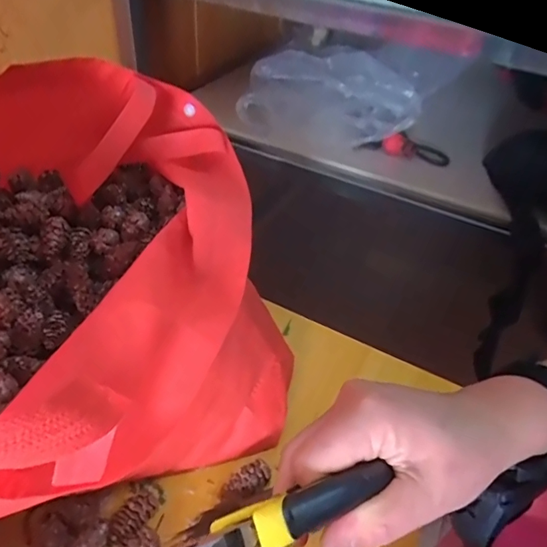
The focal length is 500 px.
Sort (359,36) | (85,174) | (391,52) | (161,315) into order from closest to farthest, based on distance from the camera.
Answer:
(161,315), (85,174), (391,52), (359,36)

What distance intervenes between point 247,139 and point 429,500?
0.582 m

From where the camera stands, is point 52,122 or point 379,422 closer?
point 379,422

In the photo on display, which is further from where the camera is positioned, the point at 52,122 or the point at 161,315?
the point at 52,122

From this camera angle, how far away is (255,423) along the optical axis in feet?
1.272

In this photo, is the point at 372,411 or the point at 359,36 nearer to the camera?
the point at 372,411

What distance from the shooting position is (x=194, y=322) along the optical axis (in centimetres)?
31.9

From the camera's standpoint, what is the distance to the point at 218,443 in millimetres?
374

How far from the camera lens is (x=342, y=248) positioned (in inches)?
31.69

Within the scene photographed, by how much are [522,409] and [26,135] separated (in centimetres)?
45.1

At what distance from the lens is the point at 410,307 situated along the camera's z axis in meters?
0.847

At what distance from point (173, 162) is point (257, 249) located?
445 millimetres

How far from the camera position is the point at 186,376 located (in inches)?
11.87

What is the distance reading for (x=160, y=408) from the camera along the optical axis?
293 mm

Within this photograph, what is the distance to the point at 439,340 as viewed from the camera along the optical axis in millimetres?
894

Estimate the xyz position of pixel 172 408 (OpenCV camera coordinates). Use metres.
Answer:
(-0.060, 0.081, 0.295)

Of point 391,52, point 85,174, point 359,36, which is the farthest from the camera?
point 359,36

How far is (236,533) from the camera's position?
17.7 centimetres

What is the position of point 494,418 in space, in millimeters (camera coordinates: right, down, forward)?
(106, 70, 238)

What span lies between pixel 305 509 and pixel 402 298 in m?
0.684

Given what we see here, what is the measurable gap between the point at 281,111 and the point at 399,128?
0.166 m

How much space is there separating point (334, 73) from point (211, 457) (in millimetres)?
529

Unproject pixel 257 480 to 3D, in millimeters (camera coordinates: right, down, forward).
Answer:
(-12, 153, 366)
